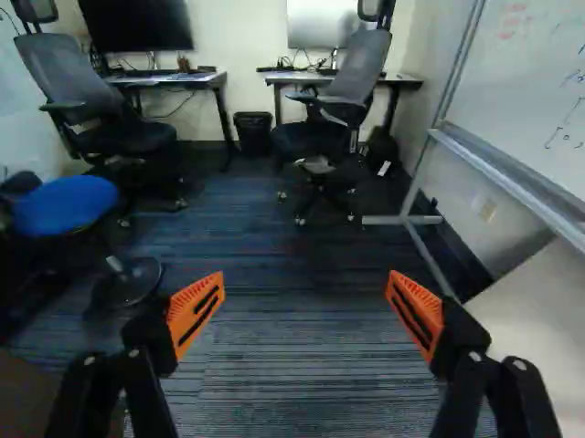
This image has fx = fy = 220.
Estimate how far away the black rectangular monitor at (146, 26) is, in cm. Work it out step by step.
True size ≈ 82.3 cm
Edge pixels: (88, 26), (189, 26)
Size in the image = 189 − 88 = 101 px
Depth = focal length × true size / size in the image = 220 × 82.3 / 101 = 179.3 cm
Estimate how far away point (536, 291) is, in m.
0.766
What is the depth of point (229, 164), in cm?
222.8
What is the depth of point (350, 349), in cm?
94.5
